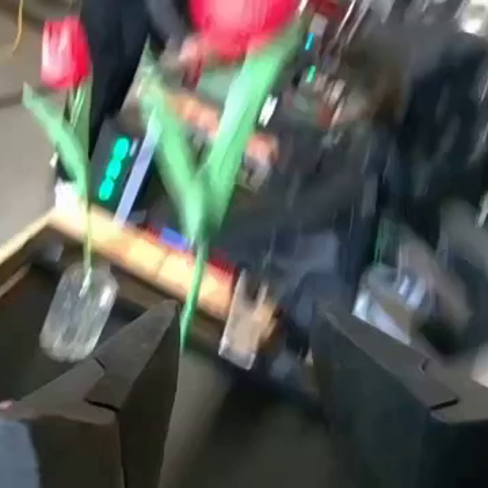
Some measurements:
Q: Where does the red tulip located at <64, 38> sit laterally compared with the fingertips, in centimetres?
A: My estimate is 12 cm left.
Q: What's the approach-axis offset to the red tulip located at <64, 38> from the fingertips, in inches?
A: Approx. 11 in.
